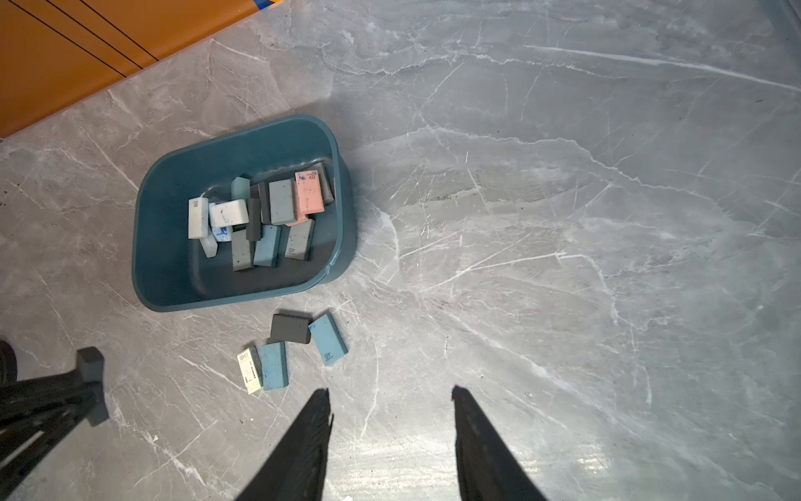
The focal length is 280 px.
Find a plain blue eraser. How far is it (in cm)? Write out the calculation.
Pixel: (332, 348)
Endpoints: (318, 319), (337, 359)
Apparent span = sqrt((337 - 318)^2 + (359 - 319)^2) = 44 px
Physical span ≈ 4.4 cm
Depth = focal length * physical span / apparent span = 280 * 4.4 / 44 = 28.0 cm
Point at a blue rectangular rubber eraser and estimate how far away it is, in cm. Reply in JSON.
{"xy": [265, 256], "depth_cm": 32.3}
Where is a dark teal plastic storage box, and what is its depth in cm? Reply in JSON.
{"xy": [179, 280], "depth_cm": 33.5}
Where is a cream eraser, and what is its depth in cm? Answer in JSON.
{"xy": [226, 214], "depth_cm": 31.6}
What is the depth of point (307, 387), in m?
0.300
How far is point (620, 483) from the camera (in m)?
0.224
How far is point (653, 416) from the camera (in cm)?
22.5
